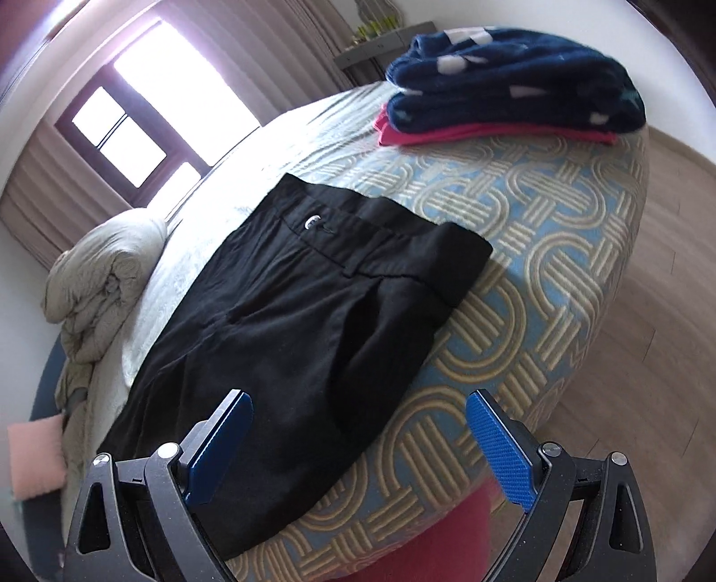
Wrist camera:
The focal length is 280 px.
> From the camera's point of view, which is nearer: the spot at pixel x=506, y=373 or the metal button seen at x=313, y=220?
The spot at pixel x=506, y=373.
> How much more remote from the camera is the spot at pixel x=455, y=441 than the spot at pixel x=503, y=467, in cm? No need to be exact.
Around 5 centimeters.
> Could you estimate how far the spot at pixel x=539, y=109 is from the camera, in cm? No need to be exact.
Around 17 centimeters.
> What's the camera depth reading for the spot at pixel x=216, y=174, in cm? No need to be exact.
Around 116 centimeters.
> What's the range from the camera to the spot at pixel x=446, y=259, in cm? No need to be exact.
Around 15 centimeters.
